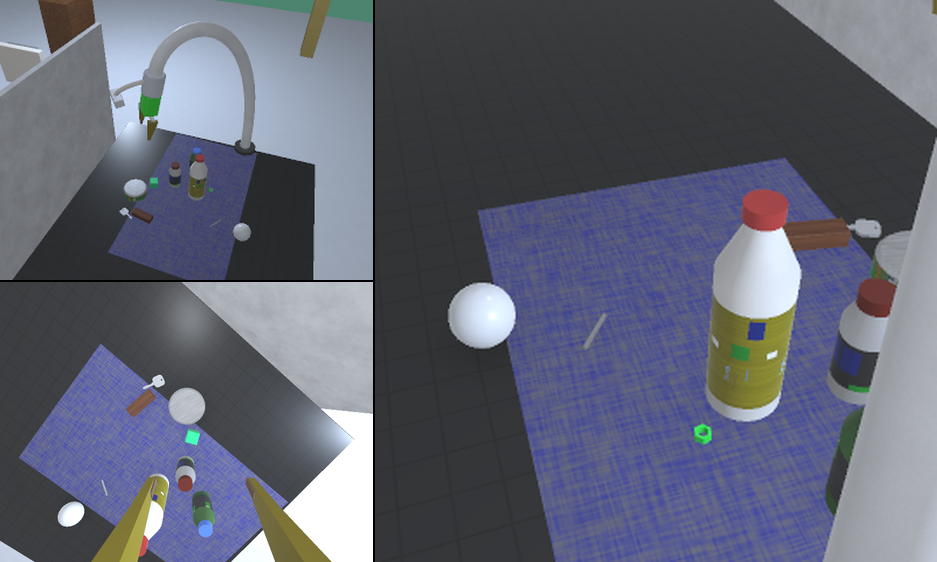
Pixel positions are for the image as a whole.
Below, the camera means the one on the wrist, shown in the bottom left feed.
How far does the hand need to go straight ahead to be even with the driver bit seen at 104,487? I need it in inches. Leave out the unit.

9.1

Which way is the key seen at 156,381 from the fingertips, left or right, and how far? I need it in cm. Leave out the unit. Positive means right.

-9.2

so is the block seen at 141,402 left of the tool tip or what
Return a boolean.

True

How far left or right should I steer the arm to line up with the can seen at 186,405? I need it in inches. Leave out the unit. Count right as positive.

-0.7

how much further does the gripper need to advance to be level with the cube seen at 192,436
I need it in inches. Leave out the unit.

9.3

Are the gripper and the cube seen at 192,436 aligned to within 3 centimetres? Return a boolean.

False

